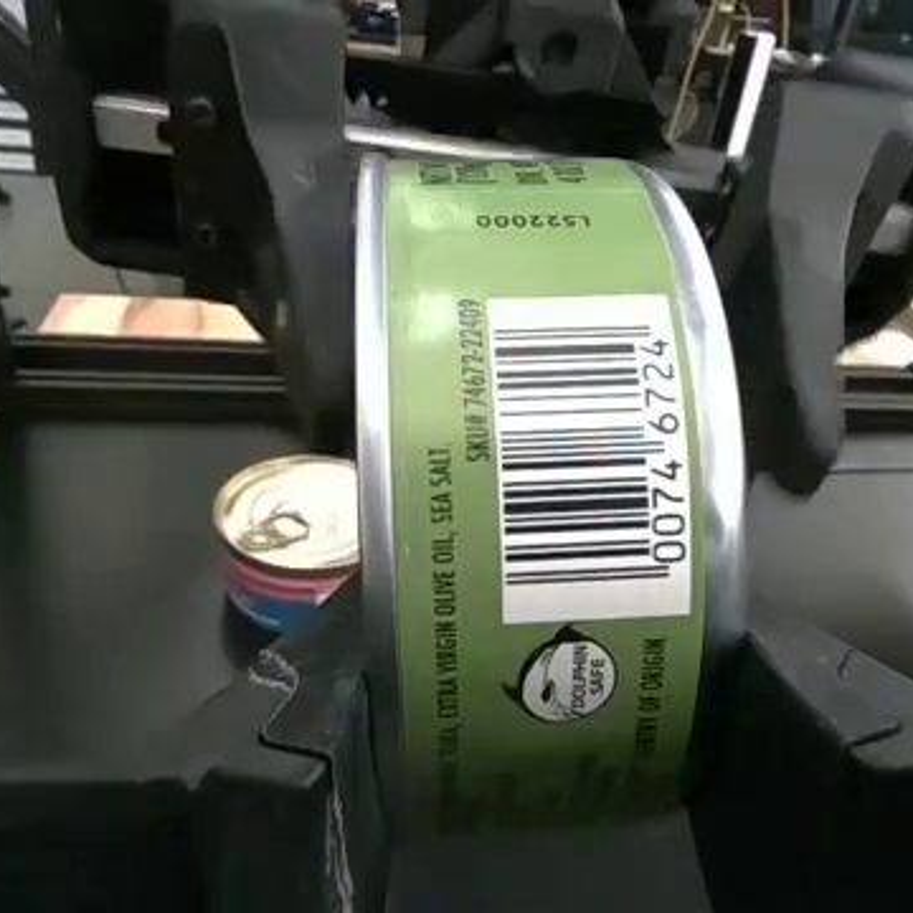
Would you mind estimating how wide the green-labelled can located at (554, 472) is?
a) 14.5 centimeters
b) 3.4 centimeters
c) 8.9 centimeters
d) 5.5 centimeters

b

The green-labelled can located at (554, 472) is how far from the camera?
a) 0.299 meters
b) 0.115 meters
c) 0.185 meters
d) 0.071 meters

d

